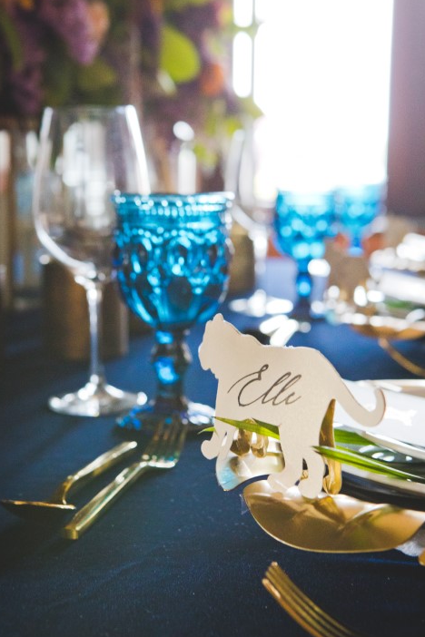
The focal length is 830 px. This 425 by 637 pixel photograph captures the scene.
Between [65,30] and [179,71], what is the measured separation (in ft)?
1.25

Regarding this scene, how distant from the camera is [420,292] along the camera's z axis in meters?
1.09

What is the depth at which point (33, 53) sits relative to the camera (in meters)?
1.09

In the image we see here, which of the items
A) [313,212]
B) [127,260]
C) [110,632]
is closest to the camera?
[110,632]

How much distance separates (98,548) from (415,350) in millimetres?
642

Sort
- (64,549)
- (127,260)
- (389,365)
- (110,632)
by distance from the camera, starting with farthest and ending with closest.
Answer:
(389,365) > (127,260) > (64,549) > (110,632)

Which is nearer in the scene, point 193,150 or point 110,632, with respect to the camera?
point 110,632

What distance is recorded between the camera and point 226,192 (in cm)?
67

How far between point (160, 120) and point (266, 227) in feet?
0.95

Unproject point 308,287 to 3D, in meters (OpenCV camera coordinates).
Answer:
(0.14, -0.05, 1.24)

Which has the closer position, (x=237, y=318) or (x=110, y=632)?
(x=110, y=632)

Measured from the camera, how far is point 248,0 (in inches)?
160

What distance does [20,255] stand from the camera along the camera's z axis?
127 cm

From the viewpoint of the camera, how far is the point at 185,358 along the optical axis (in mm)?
725

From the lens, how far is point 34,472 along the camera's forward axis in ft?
1.97

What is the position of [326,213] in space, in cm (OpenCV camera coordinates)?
(16, -15, 117)

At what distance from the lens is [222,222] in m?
0.67

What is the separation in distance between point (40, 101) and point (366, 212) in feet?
1.97

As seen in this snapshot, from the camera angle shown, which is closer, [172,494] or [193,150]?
[172,494]

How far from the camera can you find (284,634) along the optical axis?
380mm

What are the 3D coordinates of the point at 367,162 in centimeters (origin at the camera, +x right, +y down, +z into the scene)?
(83, -83, 445)

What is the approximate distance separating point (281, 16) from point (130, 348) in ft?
12.3

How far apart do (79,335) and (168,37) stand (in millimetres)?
688
